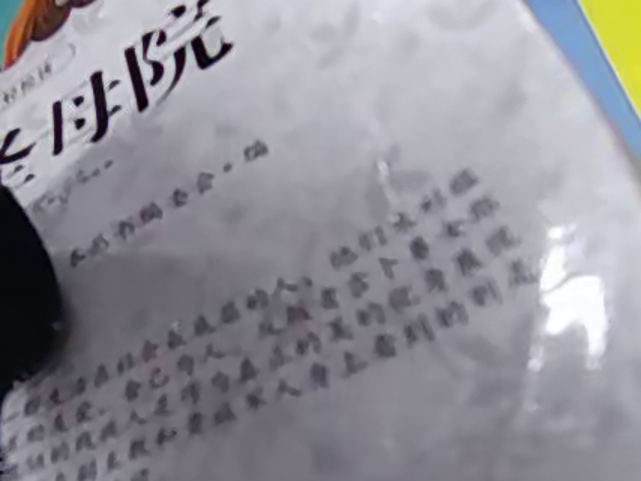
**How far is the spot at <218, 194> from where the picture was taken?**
0.104 metres

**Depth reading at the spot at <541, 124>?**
0.092 metres

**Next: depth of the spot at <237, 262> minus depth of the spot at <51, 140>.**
-0.025 metres

